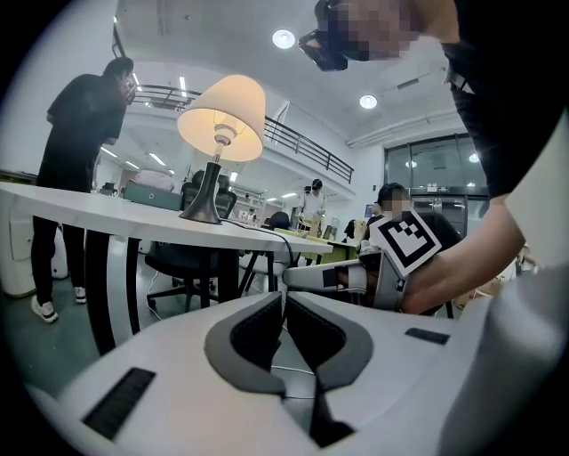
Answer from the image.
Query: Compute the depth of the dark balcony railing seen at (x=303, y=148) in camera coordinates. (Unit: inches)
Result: 144.4
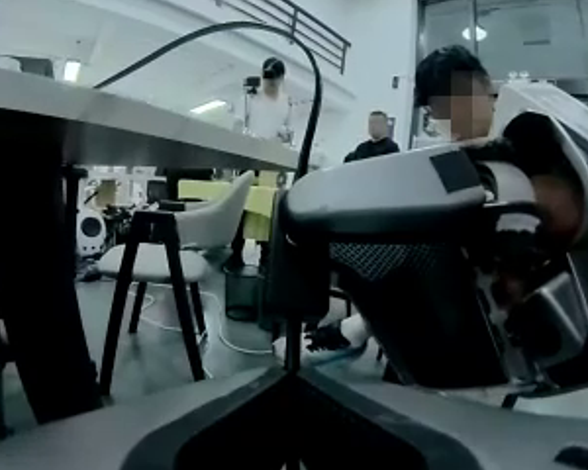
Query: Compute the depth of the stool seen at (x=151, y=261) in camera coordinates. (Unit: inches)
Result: 33.6
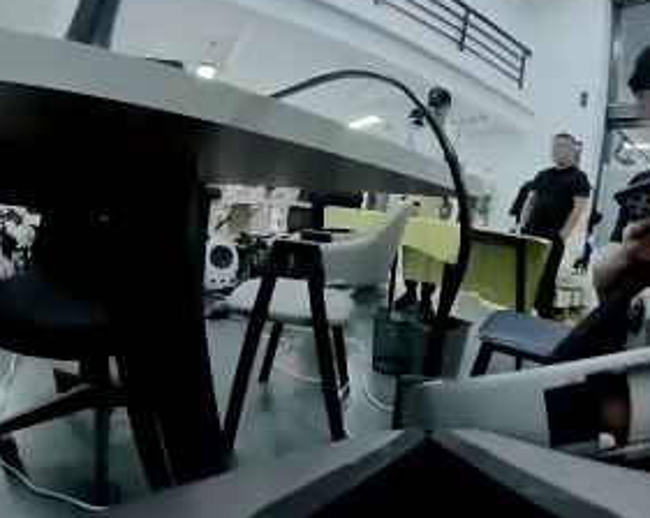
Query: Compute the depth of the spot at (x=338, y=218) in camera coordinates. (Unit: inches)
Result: 78.6
